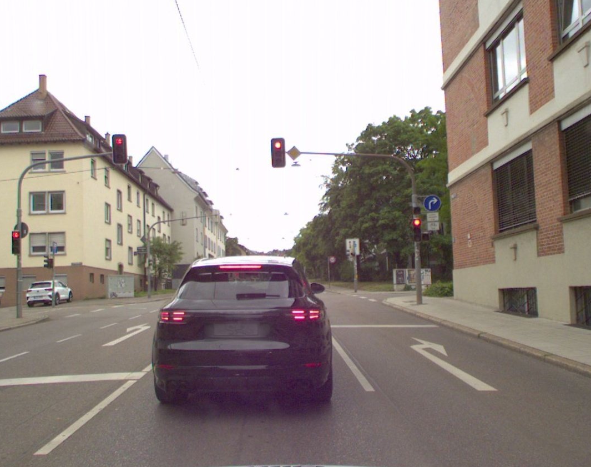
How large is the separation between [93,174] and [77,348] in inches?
1266

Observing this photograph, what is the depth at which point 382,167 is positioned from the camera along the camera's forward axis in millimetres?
41563

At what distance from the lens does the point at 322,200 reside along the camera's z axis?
61937mm

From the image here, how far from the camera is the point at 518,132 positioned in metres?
14.6

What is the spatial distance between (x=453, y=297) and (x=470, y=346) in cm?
1075

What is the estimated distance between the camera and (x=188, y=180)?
70.9 meters

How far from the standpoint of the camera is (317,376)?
548cm

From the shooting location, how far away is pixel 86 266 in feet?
122

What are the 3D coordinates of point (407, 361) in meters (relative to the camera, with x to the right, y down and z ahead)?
(1.78, 2.04, 8.65)

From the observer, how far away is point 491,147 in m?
16.3

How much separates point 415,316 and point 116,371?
1047cm

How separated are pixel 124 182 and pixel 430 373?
4426cm

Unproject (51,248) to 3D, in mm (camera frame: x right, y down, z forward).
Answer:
(-17185, 1046, 37018)

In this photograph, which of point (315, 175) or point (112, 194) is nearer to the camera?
point (112, 194)

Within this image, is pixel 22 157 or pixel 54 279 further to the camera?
pixel 22 157

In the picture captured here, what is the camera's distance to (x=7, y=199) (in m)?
37.1

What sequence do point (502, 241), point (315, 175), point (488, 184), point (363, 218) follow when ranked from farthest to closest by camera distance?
point (315, 175), point (363, 218), point (488, 184), point (502, 241)

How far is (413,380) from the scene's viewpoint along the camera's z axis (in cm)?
697

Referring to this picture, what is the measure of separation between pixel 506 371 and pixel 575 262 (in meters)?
5.23

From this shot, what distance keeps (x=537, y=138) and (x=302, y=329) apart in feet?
34.9

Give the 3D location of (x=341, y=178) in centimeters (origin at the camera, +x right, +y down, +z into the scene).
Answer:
(377, -447, 4544)

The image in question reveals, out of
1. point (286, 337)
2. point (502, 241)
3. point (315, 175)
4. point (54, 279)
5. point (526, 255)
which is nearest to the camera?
point (286, 337)

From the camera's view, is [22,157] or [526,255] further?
[22,157]
